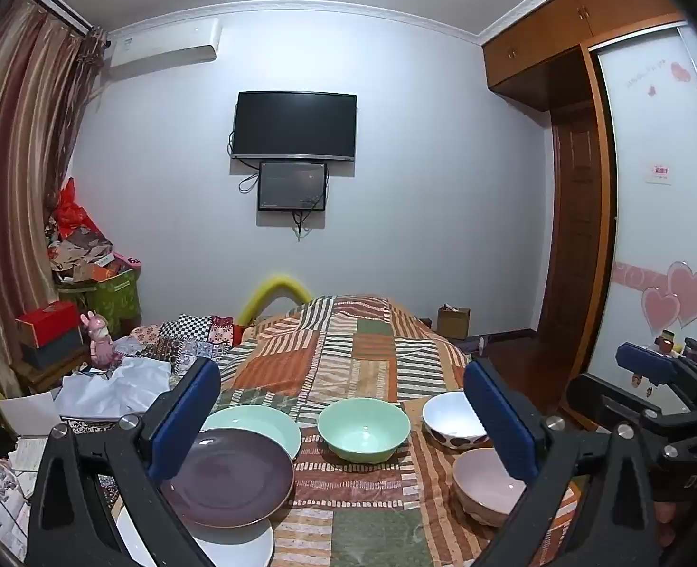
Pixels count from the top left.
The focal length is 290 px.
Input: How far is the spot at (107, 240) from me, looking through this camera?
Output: 1459 mm
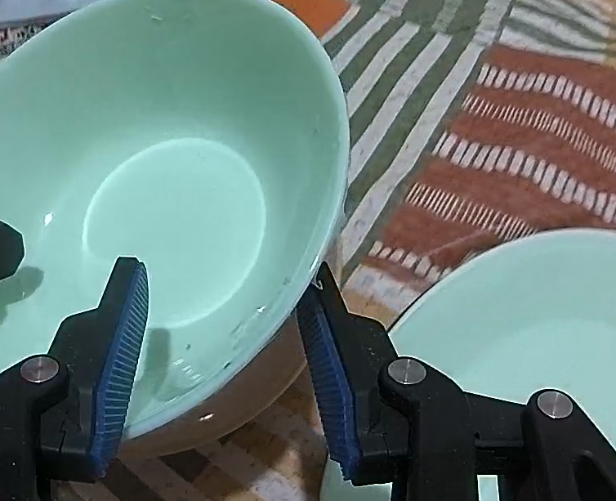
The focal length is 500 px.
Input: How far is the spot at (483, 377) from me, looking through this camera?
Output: 184 mm
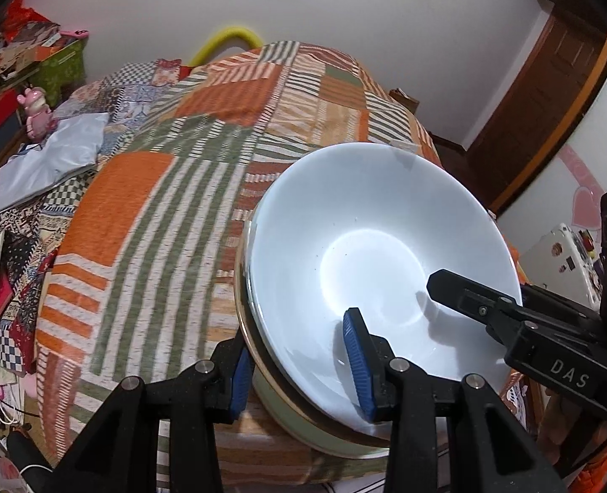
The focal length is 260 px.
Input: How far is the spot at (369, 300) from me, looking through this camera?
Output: 140 mm
